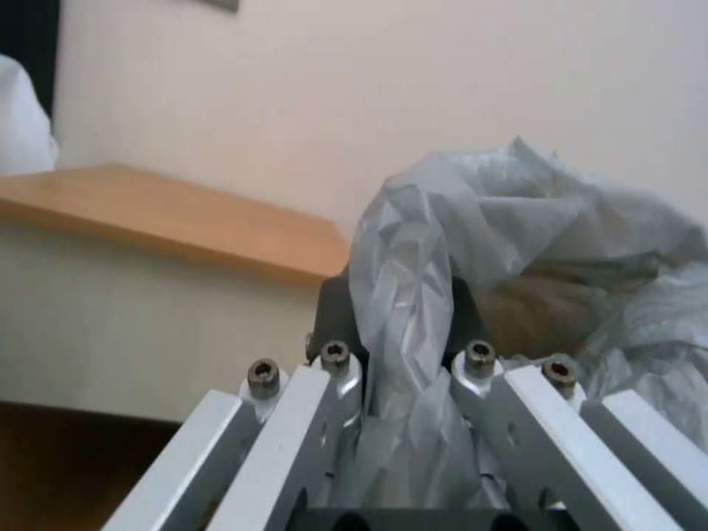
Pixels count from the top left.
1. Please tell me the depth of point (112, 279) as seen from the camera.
Approximately 14.1 in.
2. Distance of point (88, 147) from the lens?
Estimated at 24.4 in.
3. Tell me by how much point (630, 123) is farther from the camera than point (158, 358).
16.8 in behind.
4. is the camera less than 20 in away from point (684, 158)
no
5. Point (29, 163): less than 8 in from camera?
no
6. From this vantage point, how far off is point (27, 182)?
Approximately 14.9 in.
